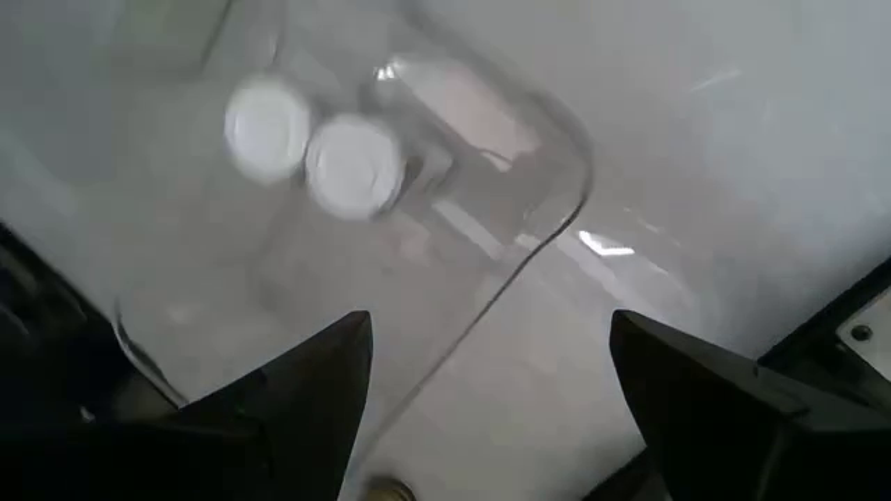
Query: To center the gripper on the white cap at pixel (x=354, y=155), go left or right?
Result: left
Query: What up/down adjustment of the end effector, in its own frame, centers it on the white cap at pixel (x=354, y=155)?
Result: up: 2.5 centimeters
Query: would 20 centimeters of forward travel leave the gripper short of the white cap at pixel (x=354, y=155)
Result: no
